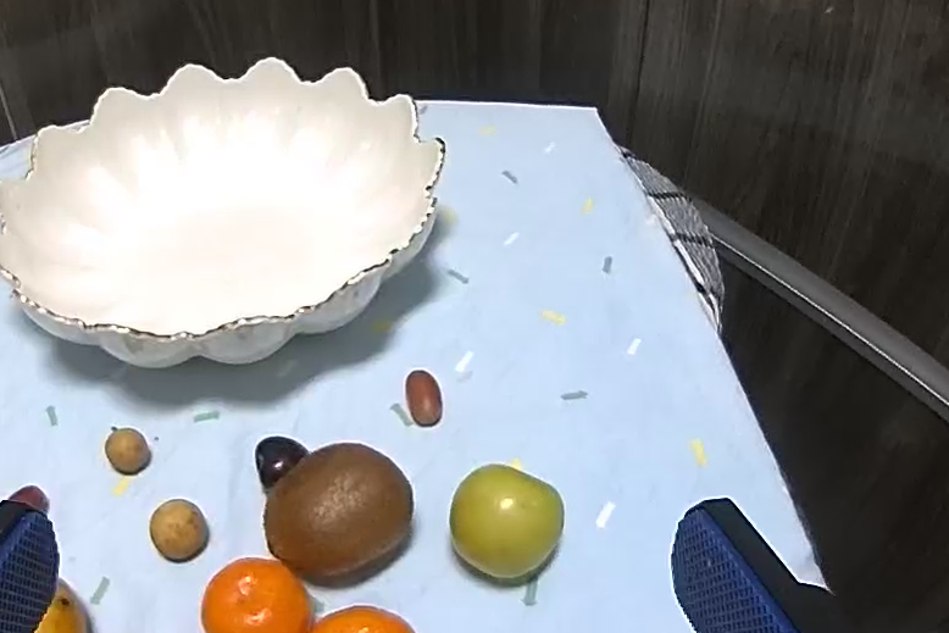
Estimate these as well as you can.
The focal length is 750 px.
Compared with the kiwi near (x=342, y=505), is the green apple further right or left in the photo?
right
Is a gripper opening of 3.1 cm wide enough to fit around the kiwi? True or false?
false
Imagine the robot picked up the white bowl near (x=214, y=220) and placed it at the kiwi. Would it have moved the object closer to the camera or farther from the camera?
closer
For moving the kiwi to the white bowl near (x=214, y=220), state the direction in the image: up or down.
up
